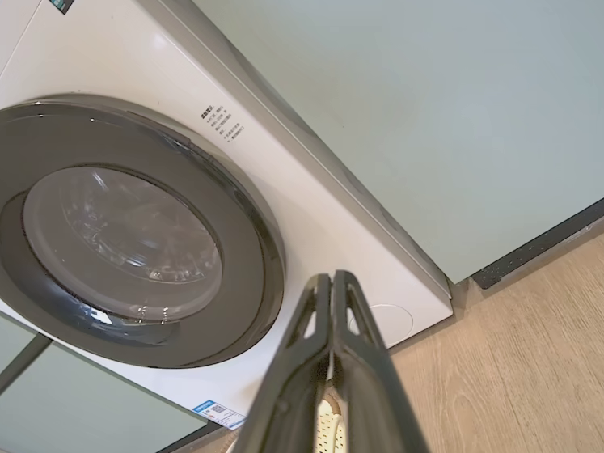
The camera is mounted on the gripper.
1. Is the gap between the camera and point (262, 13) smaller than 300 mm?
no
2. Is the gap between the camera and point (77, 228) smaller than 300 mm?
no
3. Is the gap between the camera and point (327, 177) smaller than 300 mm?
no
